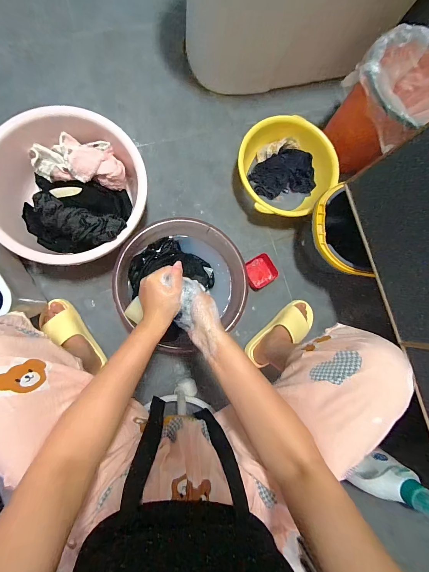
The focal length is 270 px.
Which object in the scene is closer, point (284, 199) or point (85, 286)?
point (85, 286)

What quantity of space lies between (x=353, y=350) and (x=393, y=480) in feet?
1.629

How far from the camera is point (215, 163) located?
83.5 centimetres

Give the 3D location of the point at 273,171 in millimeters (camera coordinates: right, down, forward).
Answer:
(180, -353, 844)

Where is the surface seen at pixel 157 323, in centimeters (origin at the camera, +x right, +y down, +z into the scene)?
(-8.9, 5.9, 42.5)

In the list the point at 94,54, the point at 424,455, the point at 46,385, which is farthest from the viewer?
the point at 94,54

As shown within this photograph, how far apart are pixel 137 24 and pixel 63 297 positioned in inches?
33.76

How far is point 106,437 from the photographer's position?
356mm

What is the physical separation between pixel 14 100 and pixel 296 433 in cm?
109.1

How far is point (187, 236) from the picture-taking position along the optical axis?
731 millimetres

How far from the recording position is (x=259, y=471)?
0.426 metres

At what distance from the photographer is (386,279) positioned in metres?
0.616

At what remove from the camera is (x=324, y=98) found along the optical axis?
849 mm

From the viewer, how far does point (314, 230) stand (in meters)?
0.704

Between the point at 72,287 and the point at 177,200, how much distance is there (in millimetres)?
396

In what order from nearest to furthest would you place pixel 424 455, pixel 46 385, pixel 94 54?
pixel 46 385
pixel 424 455
pixel 94 54

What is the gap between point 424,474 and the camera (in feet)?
2.193

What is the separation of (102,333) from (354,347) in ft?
2.085

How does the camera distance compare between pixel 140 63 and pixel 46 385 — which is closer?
pixel 46 385

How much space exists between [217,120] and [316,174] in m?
0.342

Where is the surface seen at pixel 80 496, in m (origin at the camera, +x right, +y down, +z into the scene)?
(-0.153, 0.239, 0.303)

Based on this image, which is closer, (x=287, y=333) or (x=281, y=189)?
(x=287, y=333)

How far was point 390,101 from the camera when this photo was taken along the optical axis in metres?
0.647
